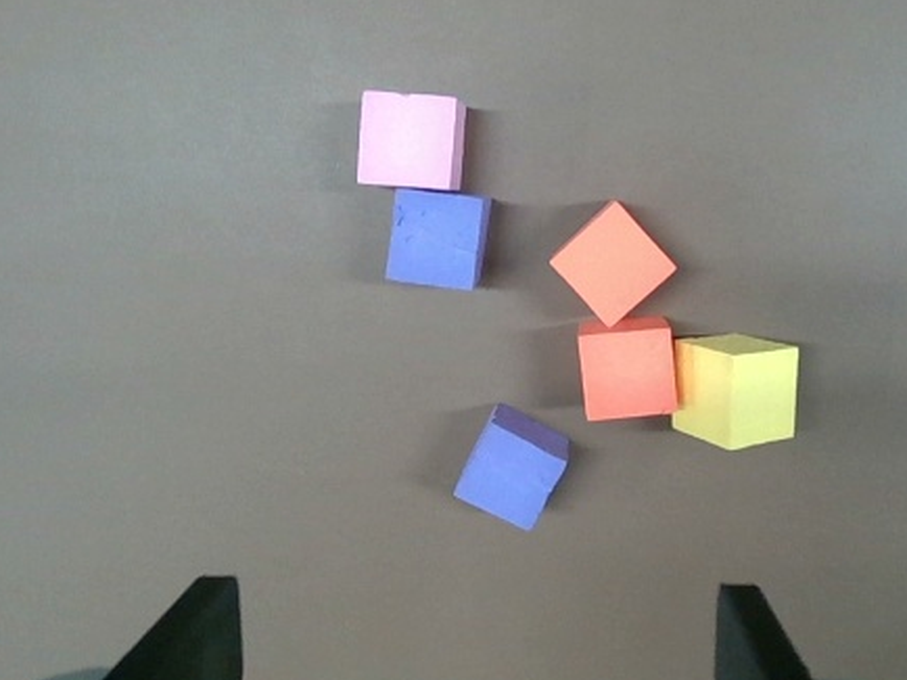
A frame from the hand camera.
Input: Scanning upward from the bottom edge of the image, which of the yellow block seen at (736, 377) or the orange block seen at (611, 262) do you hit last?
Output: The orange block.
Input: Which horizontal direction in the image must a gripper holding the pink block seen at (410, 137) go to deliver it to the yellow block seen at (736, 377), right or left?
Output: Right.
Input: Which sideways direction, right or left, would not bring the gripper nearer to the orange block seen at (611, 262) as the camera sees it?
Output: Left.
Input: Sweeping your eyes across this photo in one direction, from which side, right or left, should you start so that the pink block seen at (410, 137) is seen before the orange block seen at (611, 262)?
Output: Left.
